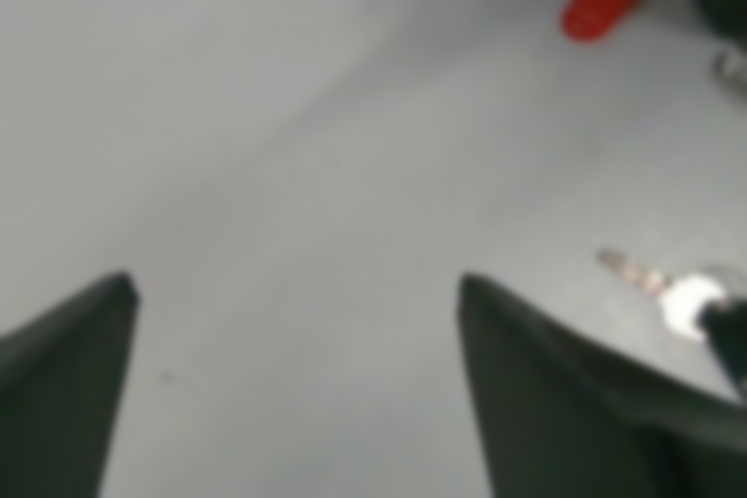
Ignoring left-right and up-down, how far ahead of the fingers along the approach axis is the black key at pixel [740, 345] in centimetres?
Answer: 5.2 cm
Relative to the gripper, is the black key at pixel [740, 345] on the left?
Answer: no
